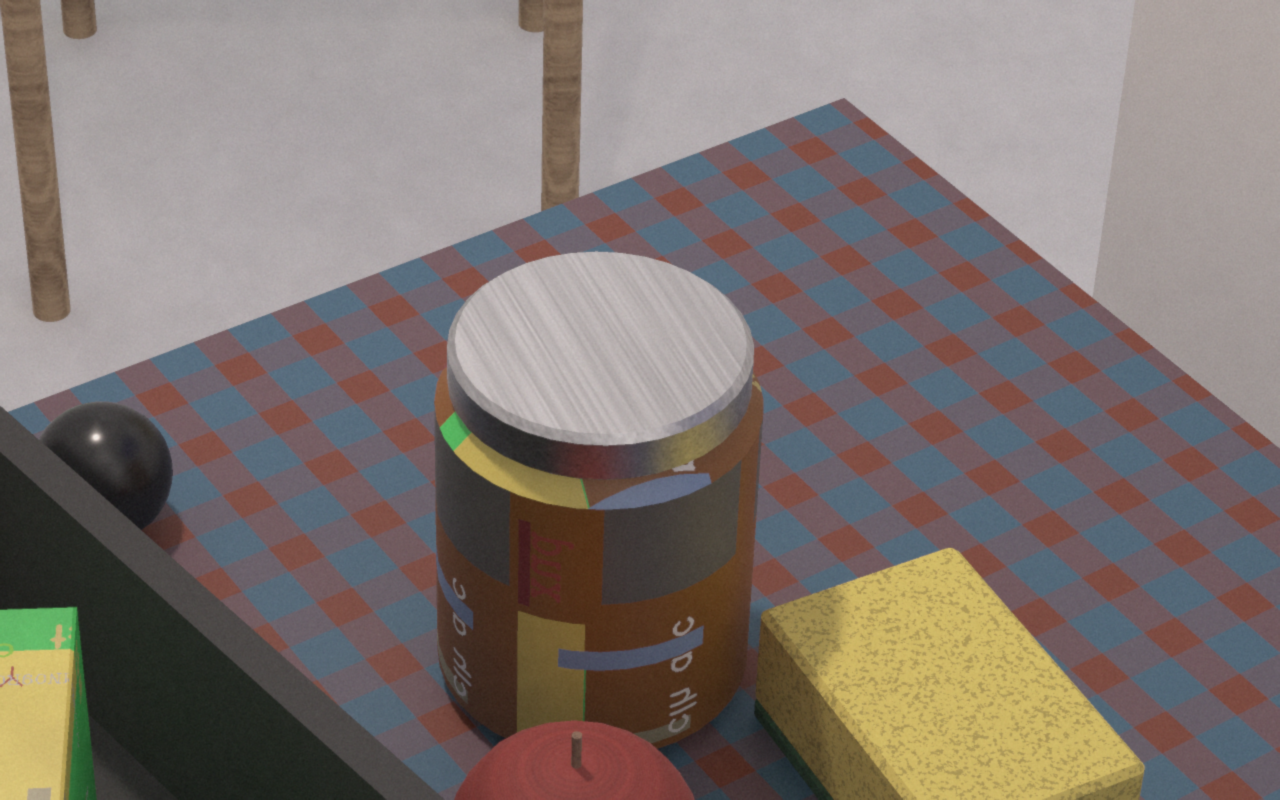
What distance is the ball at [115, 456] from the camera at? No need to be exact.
942 mm
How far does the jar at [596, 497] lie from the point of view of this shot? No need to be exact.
843 mm
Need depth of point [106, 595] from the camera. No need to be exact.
867 mm
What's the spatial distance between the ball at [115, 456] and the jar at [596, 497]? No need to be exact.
167 mm
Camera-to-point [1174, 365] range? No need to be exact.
1043 mm
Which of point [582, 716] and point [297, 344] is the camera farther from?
point [297, 344]
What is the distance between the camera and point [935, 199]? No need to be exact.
1106 mm
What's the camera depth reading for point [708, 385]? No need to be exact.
850 mm
